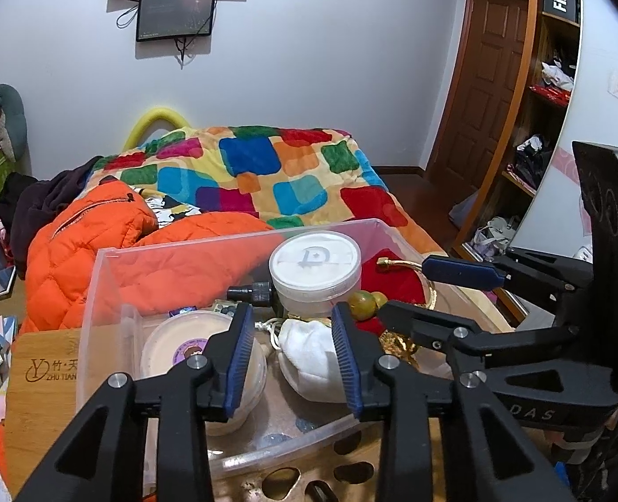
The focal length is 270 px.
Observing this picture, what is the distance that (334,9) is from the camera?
1160 mm

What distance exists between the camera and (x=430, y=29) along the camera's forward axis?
4.677 ft

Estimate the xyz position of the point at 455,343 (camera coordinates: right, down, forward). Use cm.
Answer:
(6.4, 4.0, 10.1)

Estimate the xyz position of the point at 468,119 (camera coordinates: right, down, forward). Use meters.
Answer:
(1.283, -1.023, 1.706)

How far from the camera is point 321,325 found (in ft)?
0.53

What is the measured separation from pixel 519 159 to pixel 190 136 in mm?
1582

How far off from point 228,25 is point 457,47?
178.8 cm

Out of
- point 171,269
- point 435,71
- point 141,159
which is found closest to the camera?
point 171,269

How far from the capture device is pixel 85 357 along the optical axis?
95 millimetres

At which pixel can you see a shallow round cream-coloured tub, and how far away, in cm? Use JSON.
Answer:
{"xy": [188, 345], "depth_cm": 13.0}

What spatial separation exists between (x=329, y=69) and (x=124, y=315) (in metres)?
1.77

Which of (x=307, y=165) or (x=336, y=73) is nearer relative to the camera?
(x=307, y=165)

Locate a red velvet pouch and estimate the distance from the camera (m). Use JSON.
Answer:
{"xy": [392, 279], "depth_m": 0.195}

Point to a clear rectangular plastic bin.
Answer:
(108,292)

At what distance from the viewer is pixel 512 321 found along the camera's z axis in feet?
3.58

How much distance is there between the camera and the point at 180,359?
0.401 feet

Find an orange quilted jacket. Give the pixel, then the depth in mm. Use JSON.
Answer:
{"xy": [91, 239], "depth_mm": 248}

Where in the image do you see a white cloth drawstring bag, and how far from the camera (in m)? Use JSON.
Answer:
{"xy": [312, 354], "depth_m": 0.142}

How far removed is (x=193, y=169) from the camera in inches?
25.10

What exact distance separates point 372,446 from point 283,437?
64 millimetres

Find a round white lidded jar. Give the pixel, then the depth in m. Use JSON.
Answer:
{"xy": [315, 271], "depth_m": 0.178}

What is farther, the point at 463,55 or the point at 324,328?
the point at 463,55

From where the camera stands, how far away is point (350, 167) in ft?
2.34
